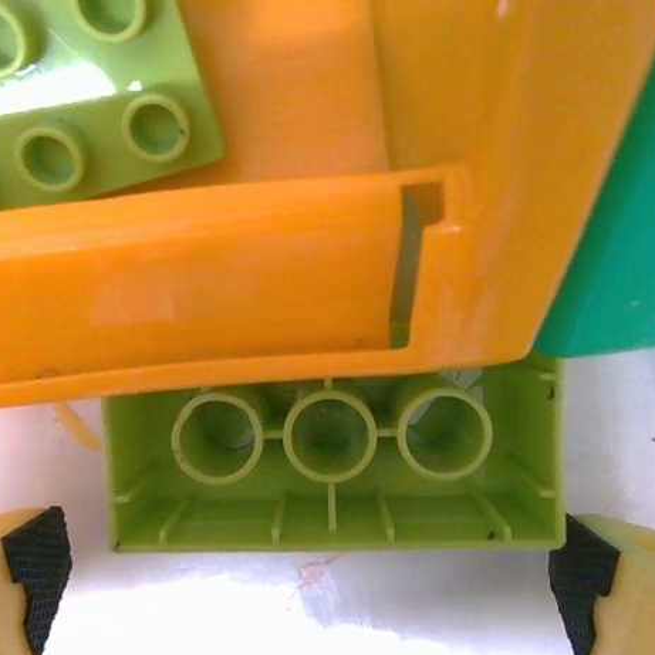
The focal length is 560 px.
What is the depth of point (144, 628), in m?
0.104
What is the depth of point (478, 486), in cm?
9.5
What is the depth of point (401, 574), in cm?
10.1
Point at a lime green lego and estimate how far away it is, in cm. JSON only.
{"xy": [429, 461], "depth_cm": 8.8}
